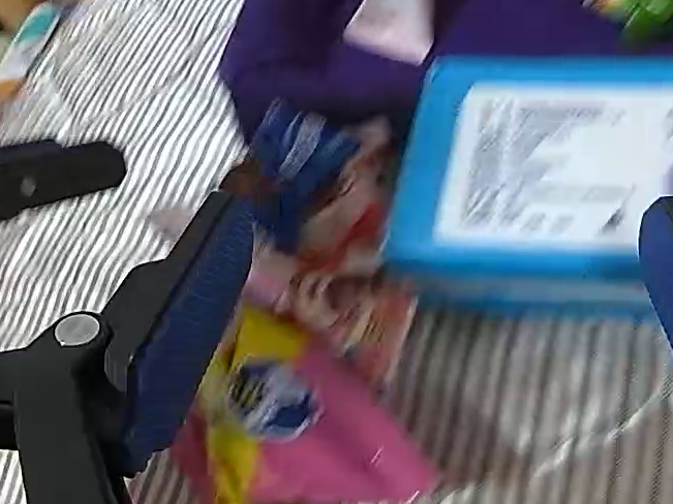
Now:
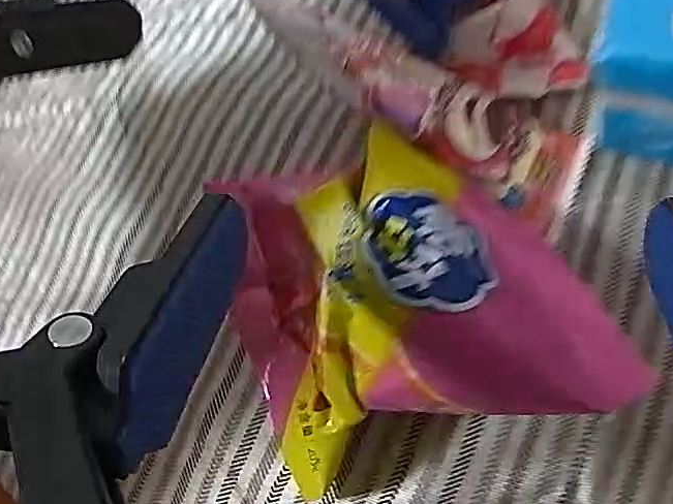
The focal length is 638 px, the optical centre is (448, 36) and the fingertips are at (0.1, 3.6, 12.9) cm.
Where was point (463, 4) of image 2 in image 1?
[310, 206]
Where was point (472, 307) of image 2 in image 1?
[292, 440]
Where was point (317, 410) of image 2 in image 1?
out of view
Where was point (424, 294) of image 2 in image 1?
[262, 433]
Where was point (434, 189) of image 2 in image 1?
[283, 355]
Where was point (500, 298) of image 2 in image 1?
[319, 431]
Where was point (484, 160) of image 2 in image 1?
[327, 328]
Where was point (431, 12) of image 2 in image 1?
[287, 216]
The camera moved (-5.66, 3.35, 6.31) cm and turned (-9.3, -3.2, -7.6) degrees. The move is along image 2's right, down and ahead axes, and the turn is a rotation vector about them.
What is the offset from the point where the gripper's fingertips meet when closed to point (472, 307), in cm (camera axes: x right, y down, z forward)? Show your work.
Same point in image 1: (292, 440)
Lens distortion: too large to triangulate
Estimated depth ≈ 12.6 cm
Right of the camera ≈ 0.5 cm
Down from the camera ≈ 5.7 cm
Offset = (right, down, depth) - fingertips = (0.5, 5.7, 12.6) - (0.1, 3.6, 12.9) = (0.4, 2.1, -0.3) cm
Between the fingers? no
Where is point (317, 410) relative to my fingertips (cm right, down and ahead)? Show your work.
Same point in image 1: out of view, so can't triangulate
Estimated depth ≈ 14.6 cm
Right of the camera ≈ -3.5 cm
Down from the camera ≈ 10.0 cm
Offset = (right, down, depth) - fingertips = (-3.5, 10.0, 14.6) - (0.1, 3.6, 12.9) = (-3.6, 6.4, 1.7) cm
Between the fingers? no
